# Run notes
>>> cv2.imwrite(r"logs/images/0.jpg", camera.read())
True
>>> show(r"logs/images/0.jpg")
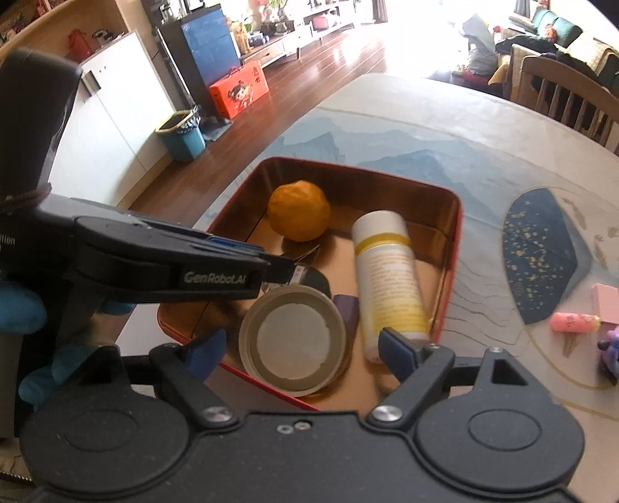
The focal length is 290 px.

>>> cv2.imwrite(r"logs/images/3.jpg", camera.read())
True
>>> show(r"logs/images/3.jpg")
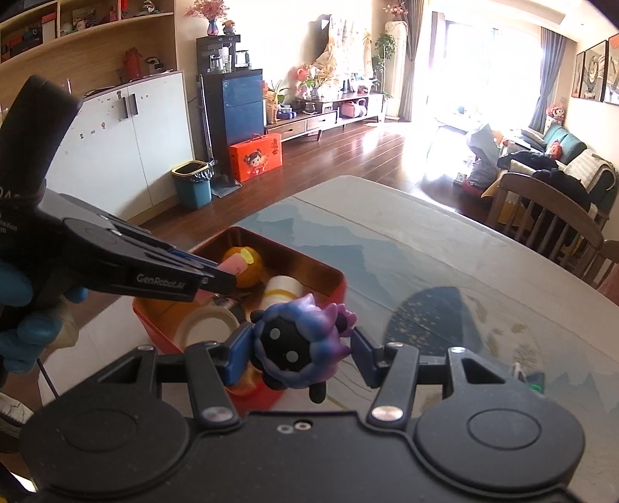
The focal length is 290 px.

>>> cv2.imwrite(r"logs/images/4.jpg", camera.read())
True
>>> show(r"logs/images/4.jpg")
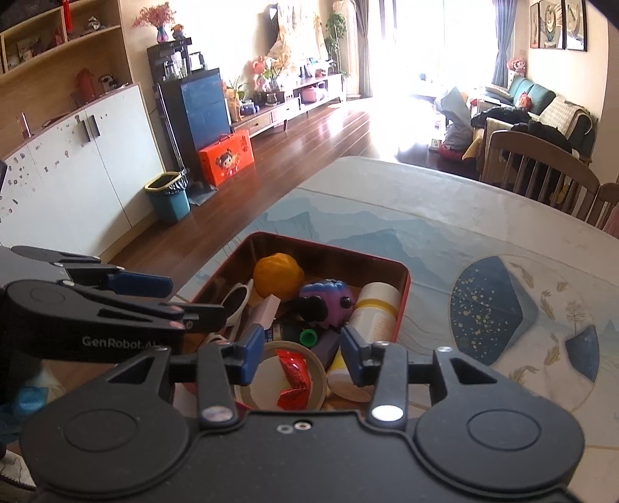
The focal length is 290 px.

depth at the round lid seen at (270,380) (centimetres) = 22.6
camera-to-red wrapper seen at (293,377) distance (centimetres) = 21.0
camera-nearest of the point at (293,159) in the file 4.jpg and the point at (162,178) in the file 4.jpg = point at (162,178) in the file 4.jpg
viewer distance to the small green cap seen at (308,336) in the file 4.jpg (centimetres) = 26.9
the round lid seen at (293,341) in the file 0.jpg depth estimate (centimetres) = 19.1
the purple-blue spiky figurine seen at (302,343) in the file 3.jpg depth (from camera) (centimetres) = 13.0
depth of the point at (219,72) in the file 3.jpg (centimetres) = 184.1
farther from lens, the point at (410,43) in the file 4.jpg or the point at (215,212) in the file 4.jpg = point at (410,43) in the file 4.jpg
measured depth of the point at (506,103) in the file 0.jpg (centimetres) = 36.0
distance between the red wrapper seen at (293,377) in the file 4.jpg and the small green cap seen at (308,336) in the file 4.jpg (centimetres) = 6.3
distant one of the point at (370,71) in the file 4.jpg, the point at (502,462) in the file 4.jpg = point at (370,71) in the file 4.jpg
